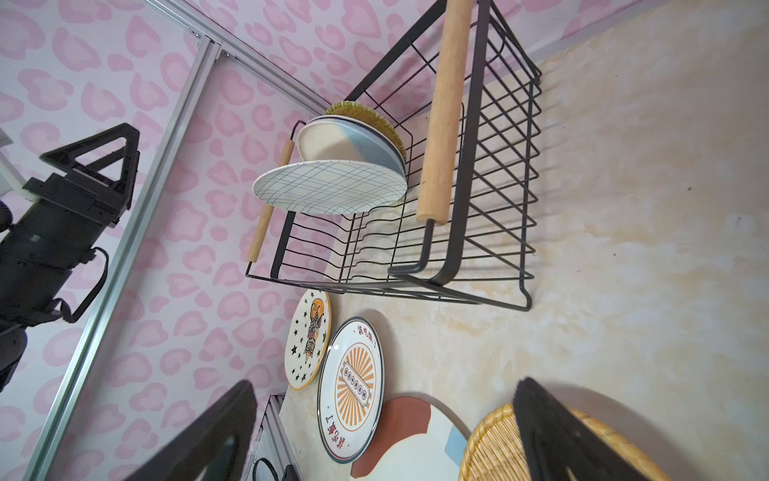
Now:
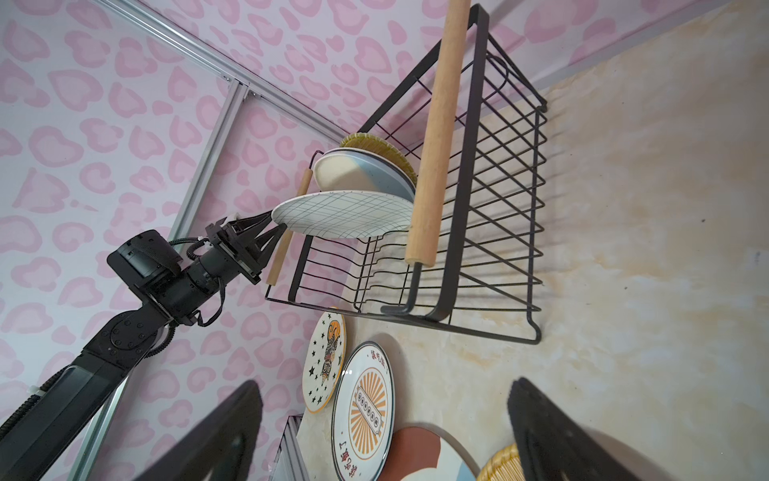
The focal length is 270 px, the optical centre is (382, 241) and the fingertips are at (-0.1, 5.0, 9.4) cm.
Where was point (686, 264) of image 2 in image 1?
[672, 230]
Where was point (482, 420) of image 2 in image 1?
[473, 385]
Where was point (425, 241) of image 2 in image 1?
[439, 195]
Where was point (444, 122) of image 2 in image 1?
[456, 72]
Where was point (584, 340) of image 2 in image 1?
[573, 305]
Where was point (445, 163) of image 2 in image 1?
[457, 117]
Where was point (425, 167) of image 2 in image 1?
[437, 120]
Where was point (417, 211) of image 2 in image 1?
[430, 165]
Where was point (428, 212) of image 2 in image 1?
[441, 166]
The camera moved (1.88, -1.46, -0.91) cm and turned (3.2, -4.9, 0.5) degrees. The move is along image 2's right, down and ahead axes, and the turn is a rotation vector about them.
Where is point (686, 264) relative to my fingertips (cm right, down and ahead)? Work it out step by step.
In image 1: (672, 230)
Lens distortion: small
With the camera's turn undone = (672, 230) rotated by (-3.2, 4.9, -0.5) degrees = (726, 242)
Disparity in x = 726 - 686 = 40 px
Pixels from centre = 726 - 382 = 344 px
Depth = (focal length · move right - pixels from centre · move ahead) / disparity = (270 · 1.88 - 344 · (-0.91)) / 40 = (507.6 - (-313.04)) / 40 = 820.64 / 40 = 20.5 cm
Right of the camera = (x - centre x) · depth / focal length = (686 - 382) · 20.5 / 270 = 23.1 cm
Down from the camera = (y - centre y) · depth / focal length = (264 - 241) · 20.5 / 270 = 1.7 cm
From the fingertips = (right, down, depth) - fingertips = (23.1, 1.7, 20.5) - (-0.1, 5.0, 9.4) = (23.2, -3.3, 11.1) cm
Between the fingers? no
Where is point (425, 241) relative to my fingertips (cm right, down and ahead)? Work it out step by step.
In image 1: (439, 195)
Lens distortion: small
With the camera's turn undone = (439, 195) rotated by (-3.2, 4.9, -0.5) degrees = (463, 209)
Disparity in x = 463 - 425 = 38 px
Pixels from centre = 463 - 382 = 81 px
Depth = (focal length · move right - pixels from centre · move ahead) / disparity = (270 · 1.88 - 81 · (-0.91)) / 38 = (507.6 - (-73.71)) / 38 = 581.31 / 38 = 15.3 cm
Right of the camera = (x - centre x) · depth / focal length = (425 - 382) · 15.3 / 270 = 2.4 cm
Down from the camera = (y - centre y) · depth / focal length = (241 - 241) · 15.3 / 270 = 0.0 cm
From the fingertips = (right, down, depth) - fingertips = (2.4, 0.0, 15.3) - (-0.1, 5.0, 9.4) = (2.5, -5.0, 5.9) cm
Between the fingers? no
